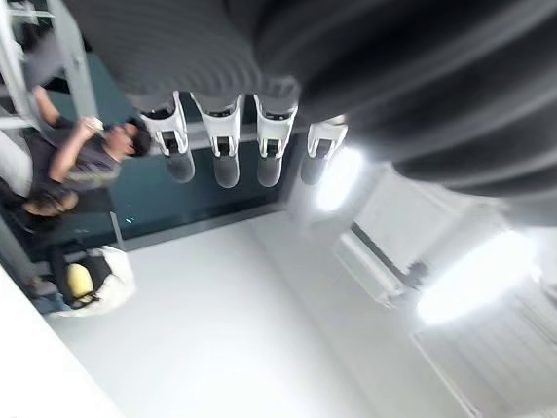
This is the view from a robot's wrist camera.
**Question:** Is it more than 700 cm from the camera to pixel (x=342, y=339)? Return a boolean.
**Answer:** False

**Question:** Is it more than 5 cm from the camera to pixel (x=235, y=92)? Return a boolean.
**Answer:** True

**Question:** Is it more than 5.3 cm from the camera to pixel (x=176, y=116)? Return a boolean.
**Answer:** True

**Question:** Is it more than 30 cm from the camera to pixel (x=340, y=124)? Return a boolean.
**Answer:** False

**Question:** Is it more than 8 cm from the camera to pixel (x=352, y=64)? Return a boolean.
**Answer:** False

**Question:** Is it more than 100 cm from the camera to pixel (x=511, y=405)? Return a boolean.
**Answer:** True

